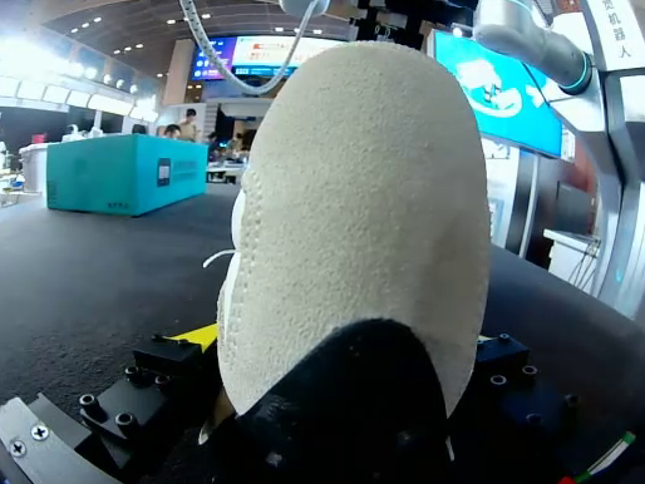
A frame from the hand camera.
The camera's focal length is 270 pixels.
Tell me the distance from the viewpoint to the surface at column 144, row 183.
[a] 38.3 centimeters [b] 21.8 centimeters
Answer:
[a]
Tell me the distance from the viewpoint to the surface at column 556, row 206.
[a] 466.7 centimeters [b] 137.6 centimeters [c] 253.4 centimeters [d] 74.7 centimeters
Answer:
[b]
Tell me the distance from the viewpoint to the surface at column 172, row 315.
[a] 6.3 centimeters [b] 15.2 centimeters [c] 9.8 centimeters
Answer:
[b]
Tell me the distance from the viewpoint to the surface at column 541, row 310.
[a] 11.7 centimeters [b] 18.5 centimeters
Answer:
[b]
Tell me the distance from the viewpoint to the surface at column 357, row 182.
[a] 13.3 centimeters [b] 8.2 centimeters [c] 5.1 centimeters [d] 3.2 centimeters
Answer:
[c]
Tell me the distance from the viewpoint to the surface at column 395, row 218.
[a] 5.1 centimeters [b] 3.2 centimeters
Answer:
[a]
